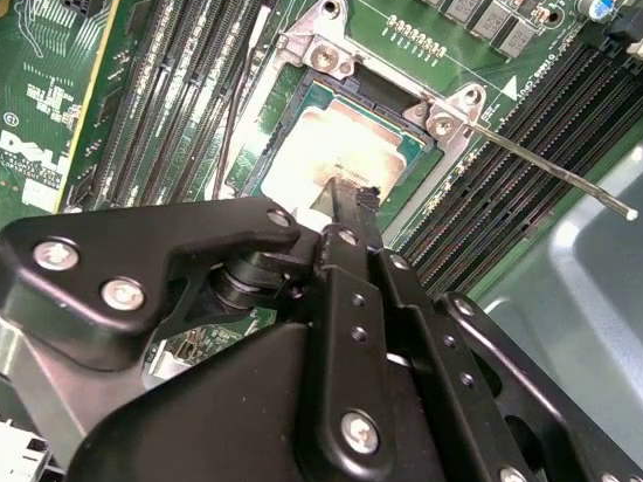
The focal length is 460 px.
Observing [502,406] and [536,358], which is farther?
[536,358]

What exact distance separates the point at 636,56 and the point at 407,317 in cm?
10.9

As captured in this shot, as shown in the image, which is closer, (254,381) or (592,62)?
(254,381)

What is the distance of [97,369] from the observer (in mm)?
66

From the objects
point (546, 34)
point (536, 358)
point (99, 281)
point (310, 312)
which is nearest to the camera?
point (99, 281)

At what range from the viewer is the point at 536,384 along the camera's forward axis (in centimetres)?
10.4

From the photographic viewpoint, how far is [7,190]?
17.9cm

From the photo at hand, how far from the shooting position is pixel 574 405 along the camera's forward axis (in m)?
0.102

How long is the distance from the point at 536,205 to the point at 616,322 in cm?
5.2

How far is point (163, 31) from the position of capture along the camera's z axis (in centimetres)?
14.2

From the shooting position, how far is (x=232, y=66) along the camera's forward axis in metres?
0.150

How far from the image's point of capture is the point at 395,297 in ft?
0.359

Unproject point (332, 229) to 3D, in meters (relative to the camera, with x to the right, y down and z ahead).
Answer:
(0.003, -0.003, 0.124)

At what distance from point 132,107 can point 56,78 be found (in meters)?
0.027

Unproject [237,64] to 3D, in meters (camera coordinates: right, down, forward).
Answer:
(-0.027, -0.058, 0.150)

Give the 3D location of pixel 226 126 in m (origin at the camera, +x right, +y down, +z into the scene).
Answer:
(-0.034, -0.040, 0.161)

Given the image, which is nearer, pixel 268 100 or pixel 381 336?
pixel 381 336

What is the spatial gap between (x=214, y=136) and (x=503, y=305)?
137 mm

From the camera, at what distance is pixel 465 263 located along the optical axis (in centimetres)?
19.6

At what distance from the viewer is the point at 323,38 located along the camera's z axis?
14.3 centimetres

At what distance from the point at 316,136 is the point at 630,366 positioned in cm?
12.2

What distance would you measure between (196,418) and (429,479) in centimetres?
3.7

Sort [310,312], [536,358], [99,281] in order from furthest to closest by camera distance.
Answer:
[536,358], [310,312], [99,281]
